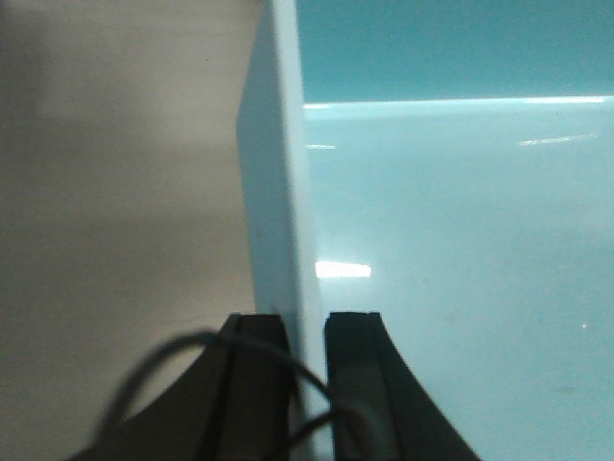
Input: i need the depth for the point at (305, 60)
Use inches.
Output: 7.4 in
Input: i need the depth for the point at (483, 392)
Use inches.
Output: 7.4 in
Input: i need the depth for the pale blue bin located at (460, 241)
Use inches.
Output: 7.9 in
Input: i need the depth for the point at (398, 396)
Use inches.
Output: 3.0 in
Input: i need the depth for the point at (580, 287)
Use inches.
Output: 8.1 in
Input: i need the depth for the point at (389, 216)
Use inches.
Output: 7.9 in
